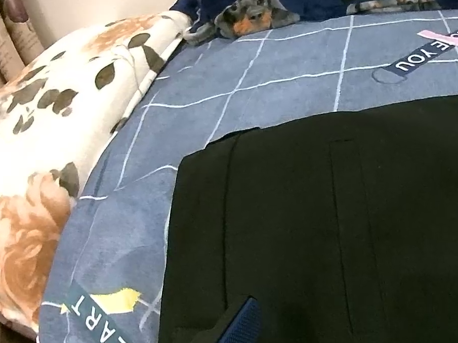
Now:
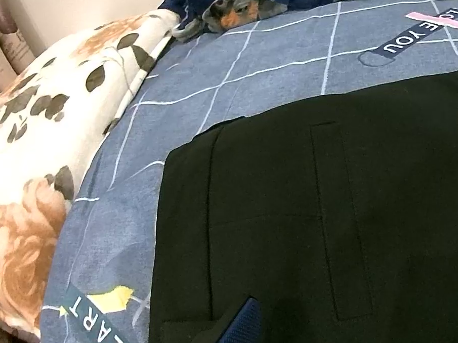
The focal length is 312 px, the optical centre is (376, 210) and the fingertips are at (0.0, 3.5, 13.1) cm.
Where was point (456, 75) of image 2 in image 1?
out of view
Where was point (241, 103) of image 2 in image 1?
[254, 113]
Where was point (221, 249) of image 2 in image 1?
[237, 258]
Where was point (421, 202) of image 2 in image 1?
[434, 221]
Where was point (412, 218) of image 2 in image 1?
[425, 236]
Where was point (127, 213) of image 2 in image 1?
[135, 215]
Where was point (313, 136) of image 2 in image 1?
[331, 152]
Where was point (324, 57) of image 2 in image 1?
[337, 71]
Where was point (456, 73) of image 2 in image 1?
out of view
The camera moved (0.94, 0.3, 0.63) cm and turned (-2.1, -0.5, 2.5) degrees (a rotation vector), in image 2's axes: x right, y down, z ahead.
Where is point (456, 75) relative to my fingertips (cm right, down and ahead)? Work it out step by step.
In image 1: out of view, so can't triangulate
Estimated depth ≈ 21.0 cm
Right of the camera ≈ 5.9 cm
Down from the camera ≈ -10.0 cm
Offset = (right, down, depth) - fingertips = (5.9, -10.0, 21.0) - (0.0, 3.5, 13.1) = (5.9, -13.5, 7.9) cm
Between the fingers? no
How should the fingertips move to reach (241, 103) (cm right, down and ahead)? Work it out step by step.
In image 1: (254, 113)
Lens distortion: too large to triangulate
Estimated depth ≈ 26.2 cm
Right of the camera ≈ -12.7 cm
Down from the camera ≈ -10.1 cm
Offset = (right, down, depth) - fingertips = (-12.7, -10.1, 26.2) - (0.0, 3.5, 13.1) = (-12.7, -13.6, 13.1) cm
Between the fingers? no
